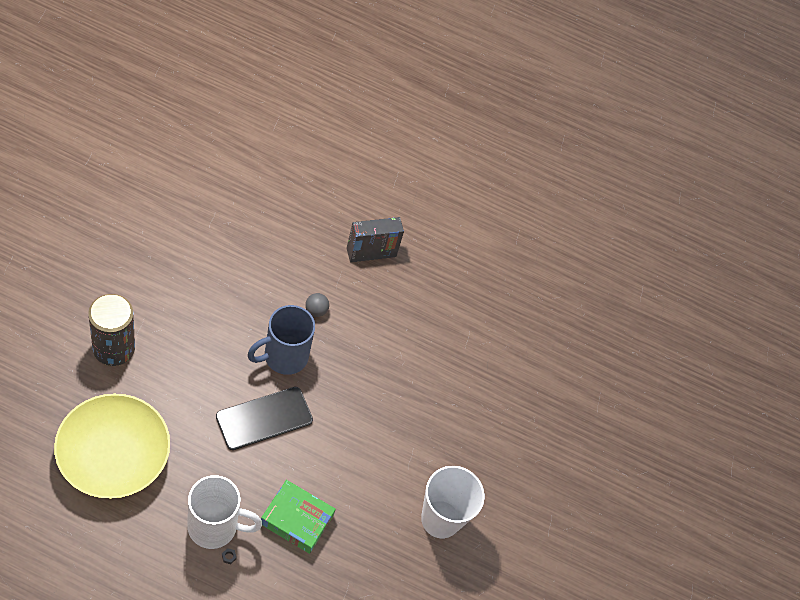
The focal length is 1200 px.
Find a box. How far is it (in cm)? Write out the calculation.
Location: (375, 239)
Opposite edges: (348, 242), (402, 236)
Size in the image = √((402 - 348)² + (242 - 236)²) = 54 px
True size ≈ 9.1 cm
Distance from the camera = focal length × true size / size in the image = 1200 × 9.1 / 54 = 202.2 cm
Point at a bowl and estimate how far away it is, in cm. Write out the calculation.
Location: (112, 445)
Opposite edges: (54, 446), (169, 446)
Size in the image = 169 - 54 = 115 px
True size ≈ 16.8 cm
Distance from the camera = focal length × true size / size in the image = 1200 × 16.8 / 115 = 175.3 cm
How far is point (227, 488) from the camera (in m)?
1.75
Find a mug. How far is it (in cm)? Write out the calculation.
Location: (289, 331)
Opposite edges: (272, 369), (298, 306)
Size in the image = √((298 - 272)² + (369 - 306)²) = 68 px
True size ≈ 11.2 cm
Distance from the camera = focal length × true size / size in the image = 1200 × 11.2 / 68 = 197.6 cm
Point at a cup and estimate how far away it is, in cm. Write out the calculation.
Location: (451, 501)
Opposite edges: (423, 525), (473, 475)
Size in the image = √((473 - 423)² + (525 - 475)²) = 71 px
True size ≈ 11.1 cm
Distance from the camera = focal length × true size / size in the image = 1200 × 11.1 / 71 = 187.6 cm
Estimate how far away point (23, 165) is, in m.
2.06
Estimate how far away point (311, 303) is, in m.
1.98
